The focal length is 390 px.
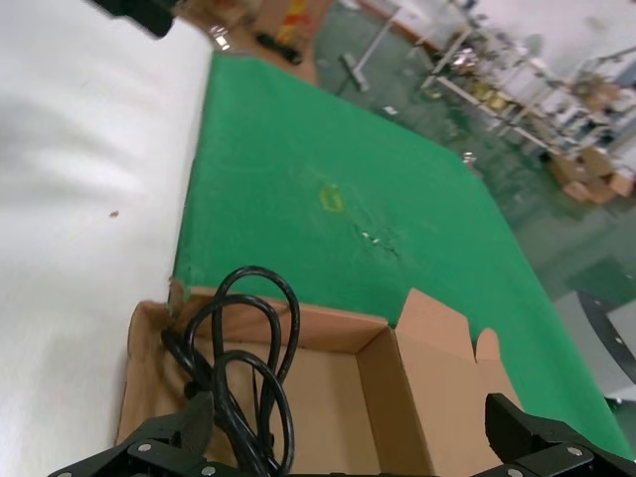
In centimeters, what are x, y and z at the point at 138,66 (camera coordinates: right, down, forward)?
(-23.0, -22.2, 48.9)

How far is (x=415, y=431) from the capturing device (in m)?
0.29

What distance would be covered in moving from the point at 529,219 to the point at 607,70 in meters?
2.77

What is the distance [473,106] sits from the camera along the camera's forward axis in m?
4.28

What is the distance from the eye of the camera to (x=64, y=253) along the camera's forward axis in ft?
0.96

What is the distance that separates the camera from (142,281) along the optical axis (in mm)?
312

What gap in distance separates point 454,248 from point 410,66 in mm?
4259

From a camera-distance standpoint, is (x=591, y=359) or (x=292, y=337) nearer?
(x=292, y=337)

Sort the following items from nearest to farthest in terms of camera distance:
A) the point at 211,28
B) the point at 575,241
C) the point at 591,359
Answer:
the point at 211,28 < the point at 591,359 < the point at 575,241

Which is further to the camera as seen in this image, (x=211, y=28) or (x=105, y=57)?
(x=211, y=28)

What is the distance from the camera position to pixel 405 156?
2.342 ft

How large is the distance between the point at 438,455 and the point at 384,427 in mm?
47

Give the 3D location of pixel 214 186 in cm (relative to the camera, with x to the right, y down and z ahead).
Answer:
(-11.2, -5.8, 41.2)

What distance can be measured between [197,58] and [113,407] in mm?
503

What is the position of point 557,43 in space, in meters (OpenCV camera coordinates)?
(2.656, -2.208, 4.297)

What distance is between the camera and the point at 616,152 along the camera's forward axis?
4.85 meters

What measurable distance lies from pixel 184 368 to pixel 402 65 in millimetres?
4508

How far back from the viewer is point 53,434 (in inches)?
8.84

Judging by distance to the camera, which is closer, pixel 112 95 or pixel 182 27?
pixel 112 95

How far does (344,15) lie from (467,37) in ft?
4.49

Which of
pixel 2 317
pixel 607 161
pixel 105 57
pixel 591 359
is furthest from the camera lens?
pixel 607 161

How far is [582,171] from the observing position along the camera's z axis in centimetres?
435.6

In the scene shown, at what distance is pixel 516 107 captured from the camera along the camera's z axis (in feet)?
14.34
